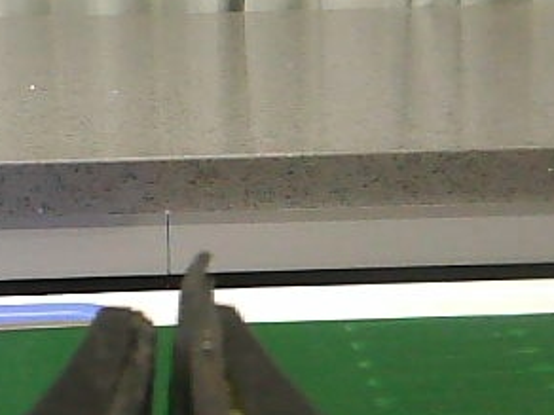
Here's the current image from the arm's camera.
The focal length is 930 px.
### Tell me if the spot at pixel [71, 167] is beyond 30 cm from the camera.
Yes

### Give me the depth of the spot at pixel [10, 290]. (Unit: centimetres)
Roughly 62.6 cm

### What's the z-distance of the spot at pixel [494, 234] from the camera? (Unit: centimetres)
Roughly 64.7 cm

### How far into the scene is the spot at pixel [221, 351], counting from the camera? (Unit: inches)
Roughly 4.0 in

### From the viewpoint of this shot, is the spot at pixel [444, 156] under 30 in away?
Yes

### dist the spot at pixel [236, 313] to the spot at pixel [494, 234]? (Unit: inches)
Roughly 21.9 in

